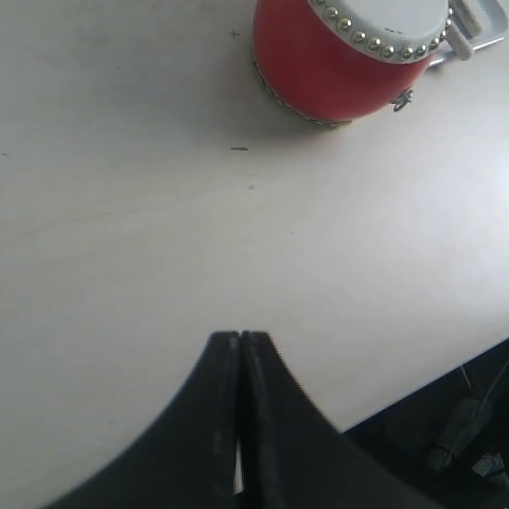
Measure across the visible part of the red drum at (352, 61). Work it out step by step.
Actual span ≈ 12.6 cm
Edges: (256, 61), (428, 61)
Apparent span = 428 − 256 = 172 px
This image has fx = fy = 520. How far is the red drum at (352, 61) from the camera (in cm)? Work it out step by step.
Depth = focal length × actual span / apparent span = 520 × 12.6 / 172 = 38.1 cm
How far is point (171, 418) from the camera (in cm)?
8.0
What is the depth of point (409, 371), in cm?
38.7
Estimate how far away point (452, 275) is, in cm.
42.9
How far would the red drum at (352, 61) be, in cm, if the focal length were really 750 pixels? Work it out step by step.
Depth = focal length × actual span / apparent span = 750 × 12.6 / 172 = 54.9 cm
